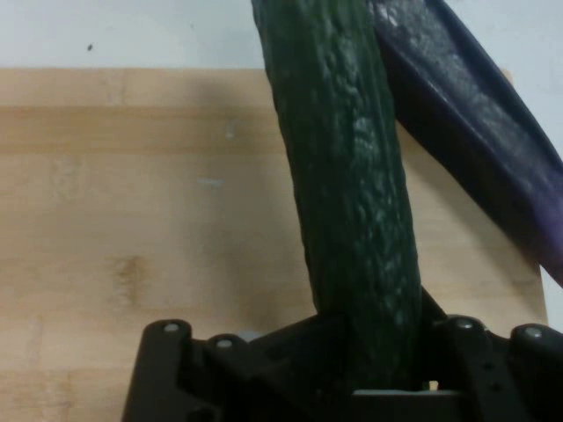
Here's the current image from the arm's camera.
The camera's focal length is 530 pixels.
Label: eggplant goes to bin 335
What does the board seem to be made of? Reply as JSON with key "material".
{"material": "wood or bamboo"}

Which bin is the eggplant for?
Bin 335

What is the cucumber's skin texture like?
Its skin looks bumpy and ridged.

which one is more distant pixel (521, 80) or the cucumber at (352, 194)
pixel (521, 80)

What's the depth of the eggplant at (475, 115) in this frame?
approximately 226 mm

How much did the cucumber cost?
I can't tell the cucumber's price from a photo.

